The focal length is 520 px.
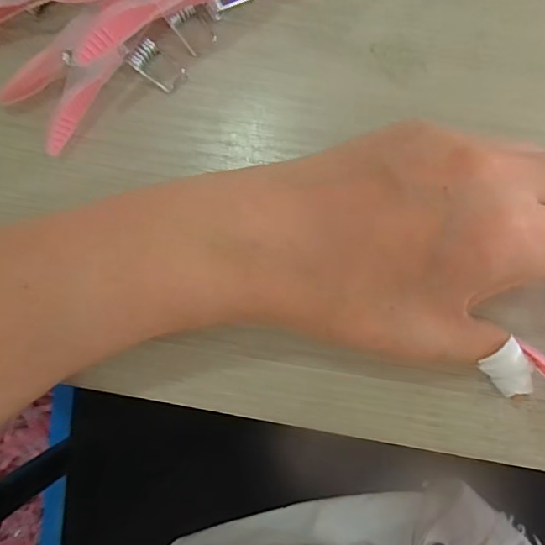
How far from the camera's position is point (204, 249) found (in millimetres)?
157

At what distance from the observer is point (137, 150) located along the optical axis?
9.00 inches

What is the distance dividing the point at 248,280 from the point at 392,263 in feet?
0.14

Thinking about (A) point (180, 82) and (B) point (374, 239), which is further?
(A) point (180, 82)

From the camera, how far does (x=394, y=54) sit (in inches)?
8.50

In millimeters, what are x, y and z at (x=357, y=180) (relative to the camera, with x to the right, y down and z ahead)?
(26, -28, 153)

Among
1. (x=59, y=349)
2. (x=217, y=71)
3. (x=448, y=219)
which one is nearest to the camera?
(x=448, y=219)

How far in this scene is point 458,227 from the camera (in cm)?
13.8

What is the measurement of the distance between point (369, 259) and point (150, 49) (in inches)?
5.68

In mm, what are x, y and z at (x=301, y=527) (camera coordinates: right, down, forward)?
(17, 139, 283)

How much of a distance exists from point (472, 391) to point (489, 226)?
0.307 ft

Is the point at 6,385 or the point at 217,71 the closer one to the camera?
the point at 6,385

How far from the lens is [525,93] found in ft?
0.67

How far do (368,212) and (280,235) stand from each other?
0.03 metres

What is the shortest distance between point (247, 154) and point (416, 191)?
0.314 ft

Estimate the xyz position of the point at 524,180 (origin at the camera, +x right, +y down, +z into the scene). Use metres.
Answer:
(0.073, -0.027, 0.142)

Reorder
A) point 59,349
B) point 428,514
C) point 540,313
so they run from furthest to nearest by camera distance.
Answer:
point 428,514 > point 540,313 > point 59,349

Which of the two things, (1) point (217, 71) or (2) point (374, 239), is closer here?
(2) point (374, 239)

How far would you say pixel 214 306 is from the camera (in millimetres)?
161

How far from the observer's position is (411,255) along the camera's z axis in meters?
0.14

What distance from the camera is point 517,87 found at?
205mm

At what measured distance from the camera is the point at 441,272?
0.467 ft

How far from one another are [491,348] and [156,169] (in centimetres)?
15.4
